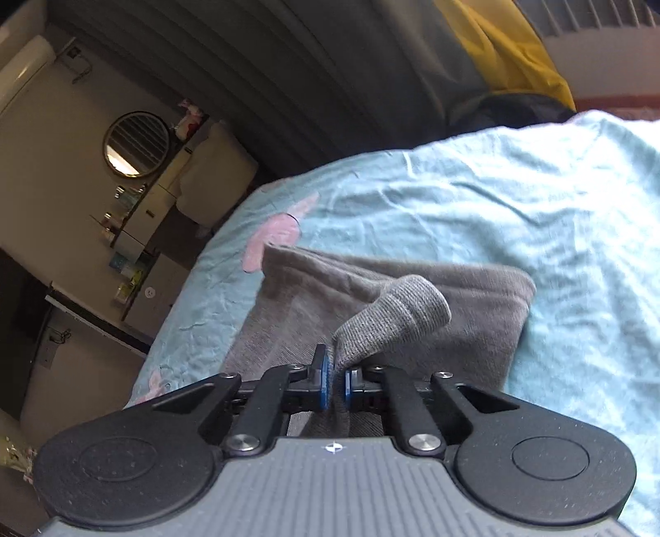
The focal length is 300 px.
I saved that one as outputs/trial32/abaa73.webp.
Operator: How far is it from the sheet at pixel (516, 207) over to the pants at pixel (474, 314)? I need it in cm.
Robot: 9 centimetres
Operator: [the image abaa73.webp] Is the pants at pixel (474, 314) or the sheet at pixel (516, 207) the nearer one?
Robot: the pants
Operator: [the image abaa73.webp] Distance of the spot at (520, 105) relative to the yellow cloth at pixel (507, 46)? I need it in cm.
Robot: 18 centimetres
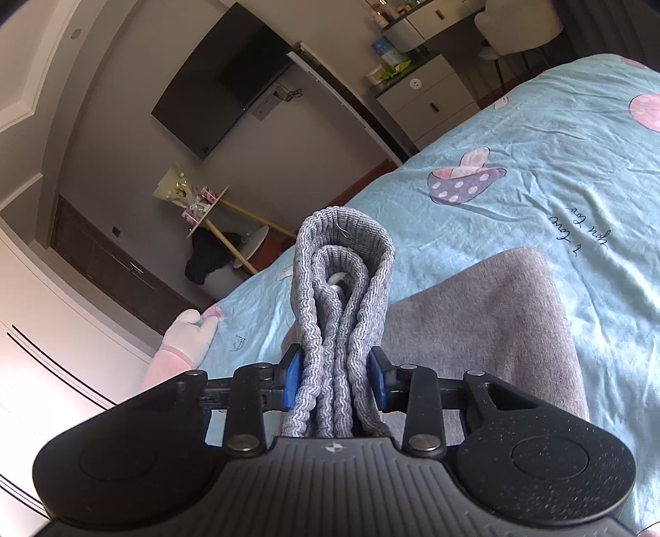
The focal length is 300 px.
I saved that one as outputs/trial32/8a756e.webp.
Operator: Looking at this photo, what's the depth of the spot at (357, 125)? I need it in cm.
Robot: 170 centimetres
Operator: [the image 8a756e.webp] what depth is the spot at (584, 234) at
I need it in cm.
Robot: 24 centimetres
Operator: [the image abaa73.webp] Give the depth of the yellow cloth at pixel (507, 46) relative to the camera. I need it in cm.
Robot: 53 centimetres
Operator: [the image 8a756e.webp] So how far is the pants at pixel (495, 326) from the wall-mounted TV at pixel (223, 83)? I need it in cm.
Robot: 192 centimetres
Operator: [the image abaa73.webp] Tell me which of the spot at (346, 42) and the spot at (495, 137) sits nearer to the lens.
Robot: the spot at (495, 137)
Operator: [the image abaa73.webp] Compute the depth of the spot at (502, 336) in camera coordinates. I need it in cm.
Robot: 12 centimetres
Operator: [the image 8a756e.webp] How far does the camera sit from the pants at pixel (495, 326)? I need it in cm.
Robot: 24 centimetres
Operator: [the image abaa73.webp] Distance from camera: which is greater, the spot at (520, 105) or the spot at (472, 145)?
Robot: the spot at (520, 105)
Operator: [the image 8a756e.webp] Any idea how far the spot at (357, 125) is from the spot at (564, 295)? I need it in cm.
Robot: 174 centimetres
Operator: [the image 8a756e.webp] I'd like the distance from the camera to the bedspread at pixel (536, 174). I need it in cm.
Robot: 33 centimetres
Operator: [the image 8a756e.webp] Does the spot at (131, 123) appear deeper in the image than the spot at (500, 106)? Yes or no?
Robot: yes
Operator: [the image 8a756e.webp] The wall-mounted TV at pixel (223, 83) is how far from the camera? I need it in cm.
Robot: 149 centimetres
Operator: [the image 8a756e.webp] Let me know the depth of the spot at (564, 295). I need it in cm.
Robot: 24 centimetres
